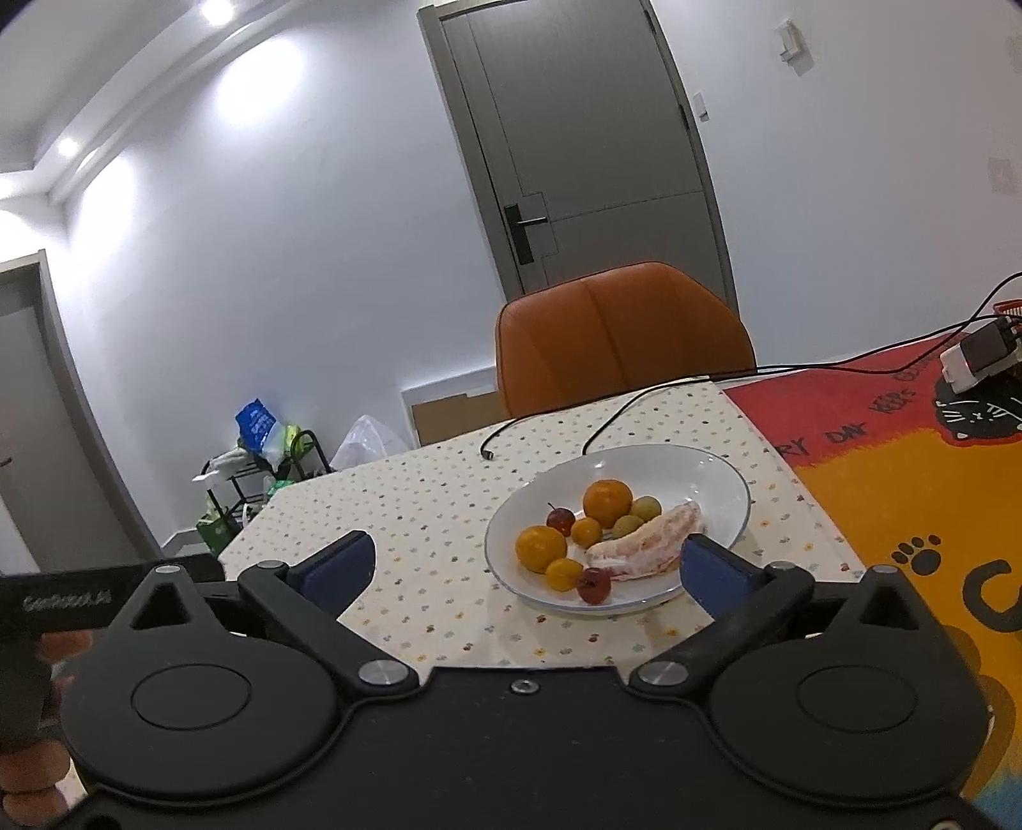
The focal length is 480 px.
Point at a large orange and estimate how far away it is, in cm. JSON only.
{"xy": [608, 497], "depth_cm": 38.1}
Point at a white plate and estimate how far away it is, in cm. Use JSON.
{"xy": [672, 474], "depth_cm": 40.8}
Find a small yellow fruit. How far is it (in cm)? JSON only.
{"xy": [562, 574], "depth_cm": 32.9}
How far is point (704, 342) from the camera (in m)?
0.81
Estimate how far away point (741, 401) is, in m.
0.55
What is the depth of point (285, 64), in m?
1.42
